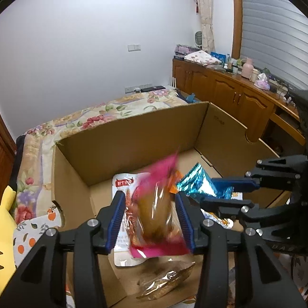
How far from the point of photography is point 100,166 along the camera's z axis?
25.9cm

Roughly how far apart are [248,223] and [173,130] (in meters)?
0.227

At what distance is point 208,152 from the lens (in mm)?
323

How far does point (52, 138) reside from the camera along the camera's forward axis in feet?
2.695

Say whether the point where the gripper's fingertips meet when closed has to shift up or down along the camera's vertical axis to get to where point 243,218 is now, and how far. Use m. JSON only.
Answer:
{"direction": "down", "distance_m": 0.018}

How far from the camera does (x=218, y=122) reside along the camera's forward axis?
0.894ft

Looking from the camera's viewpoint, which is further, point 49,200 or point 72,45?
point 72,45

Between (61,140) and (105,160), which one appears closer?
(61,140)

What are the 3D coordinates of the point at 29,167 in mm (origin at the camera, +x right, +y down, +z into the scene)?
(-632, 65, 541)

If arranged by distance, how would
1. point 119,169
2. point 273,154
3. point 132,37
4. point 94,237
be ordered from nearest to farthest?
point 94,237 → point 273,154 → point 119,169 → point 132,37

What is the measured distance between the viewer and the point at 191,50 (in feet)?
5.066

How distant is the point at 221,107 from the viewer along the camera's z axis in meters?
1.450

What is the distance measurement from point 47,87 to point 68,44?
57.2 centimetres

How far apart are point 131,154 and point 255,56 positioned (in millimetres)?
1873

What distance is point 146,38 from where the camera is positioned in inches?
57.79

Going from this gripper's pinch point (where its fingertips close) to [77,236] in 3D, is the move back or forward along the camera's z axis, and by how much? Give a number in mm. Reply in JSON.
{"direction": "back", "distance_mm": 68}

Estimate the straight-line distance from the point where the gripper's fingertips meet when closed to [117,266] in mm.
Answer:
148

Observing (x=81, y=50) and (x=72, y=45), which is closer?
(x=72, y=45)

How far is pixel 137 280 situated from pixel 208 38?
7.217 feet

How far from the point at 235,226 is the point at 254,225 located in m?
0.160

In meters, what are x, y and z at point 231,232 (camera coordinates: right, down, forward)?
(0.047, 0.047, 0.069)

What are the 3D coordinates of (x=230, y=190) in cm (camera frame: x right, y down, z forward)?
(8.4, 3.9, 14.0)

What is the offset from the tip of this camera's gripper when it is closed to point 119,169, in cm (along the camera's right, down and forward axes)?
(-6.6, -0.6, 15.7)

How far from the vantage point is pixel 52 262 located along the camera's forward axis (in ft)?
0.137

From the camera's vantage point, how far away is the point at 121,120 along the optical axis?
0.739 ft

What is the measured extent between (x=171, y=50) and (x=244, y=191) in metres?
2.220

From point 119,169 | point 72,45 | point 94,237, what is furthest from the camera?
point 72,45
